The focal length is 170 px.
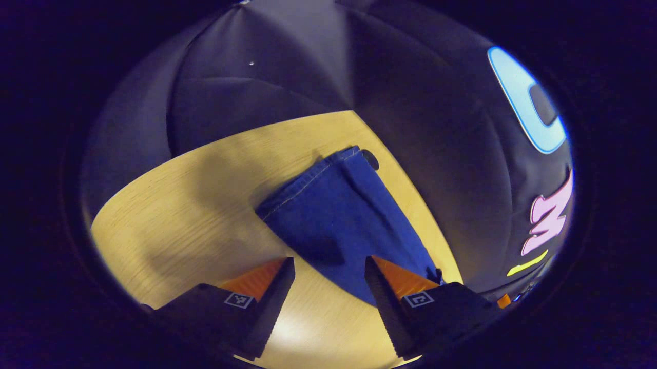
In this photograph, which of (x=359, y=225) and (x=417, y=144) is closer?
(x=359, y=225)

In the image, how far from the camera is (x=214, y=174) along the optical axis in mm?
160

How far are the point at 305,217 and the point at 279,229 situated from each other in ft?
0.120

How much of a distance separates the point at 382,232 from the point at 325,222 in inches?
4.29

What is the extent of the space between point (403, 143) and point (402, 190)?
131mm

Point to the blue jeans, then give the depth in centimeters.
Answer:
(339, 215), 22.2 centimeters

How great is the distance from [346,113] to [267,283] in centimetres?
41.3

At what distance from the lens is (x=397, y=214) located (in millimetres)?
280

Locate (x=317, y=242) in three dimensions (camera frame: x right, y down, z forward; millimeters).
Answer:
(-12, 77, 189)

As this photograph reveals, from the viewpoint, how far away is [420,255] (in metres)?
0.283

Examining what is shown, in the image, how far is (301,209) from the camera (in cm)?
19.5

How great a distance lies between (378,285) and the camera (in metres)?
0.099

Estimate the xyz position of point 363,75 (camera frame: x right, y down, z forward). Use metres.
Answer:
(0.075, -0.274, 0.270)

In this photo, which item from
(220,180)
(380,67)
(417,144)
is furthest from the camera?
(417,144)

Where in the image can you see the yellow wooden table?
[179,205]

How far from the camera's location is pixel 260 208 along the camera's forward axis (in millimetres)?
173

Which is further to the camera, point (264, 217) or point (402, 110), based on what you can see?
point (402, 110)

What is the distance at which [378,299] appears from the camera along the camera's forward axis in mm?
91

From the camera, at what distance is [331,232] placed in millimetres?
204
